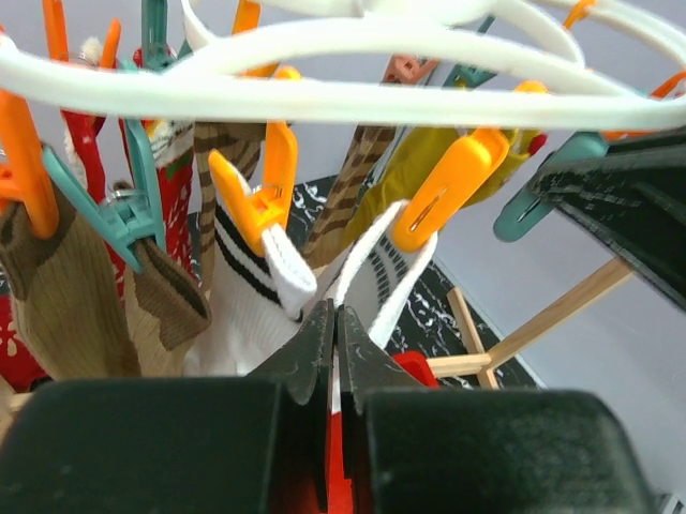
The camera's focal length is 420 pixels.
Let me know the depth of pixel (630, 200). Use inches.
6.2 in, roughly.
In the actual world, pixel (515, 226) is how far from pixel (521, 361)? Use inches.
~22.4 in
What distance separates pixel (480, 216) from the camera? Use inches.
I'd say 28.1 in.
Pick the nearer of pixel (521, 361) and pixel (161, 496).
Pixel (161, 496), I think.
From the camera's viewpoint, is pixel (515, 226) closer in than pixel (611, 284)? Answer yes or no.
yes
